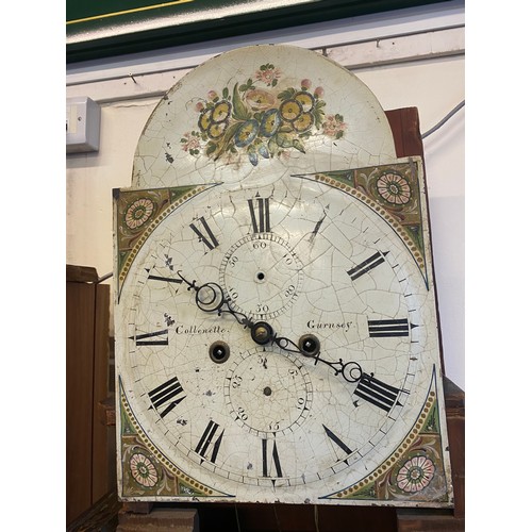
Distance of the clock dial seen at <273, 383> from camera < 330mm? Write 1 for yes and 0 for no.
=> 0
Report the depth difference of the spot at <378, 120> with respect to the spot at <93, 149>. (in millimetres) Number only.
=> -287
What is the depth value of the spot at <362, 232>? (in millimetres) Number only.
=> 719
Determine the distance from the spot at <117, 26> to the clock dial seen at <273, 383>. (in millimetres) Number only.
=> 576
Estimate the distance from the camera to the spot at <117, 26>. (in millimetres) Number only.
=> 999
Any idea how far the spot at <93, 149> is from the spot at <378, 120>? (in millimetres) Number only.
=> 462
